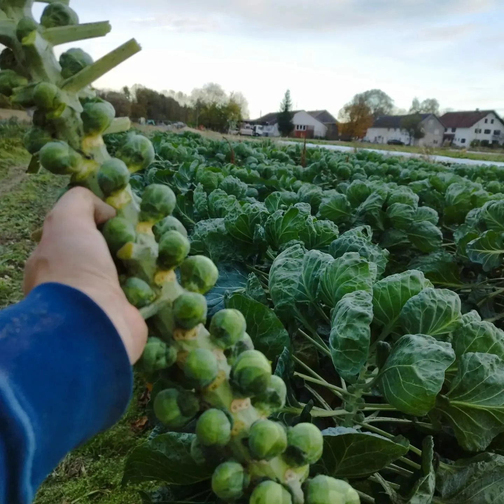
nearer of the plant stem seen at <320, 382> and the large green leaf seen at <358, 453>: The large green leaf
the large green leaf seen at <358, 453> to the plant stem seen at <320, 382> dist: 0.8 ft
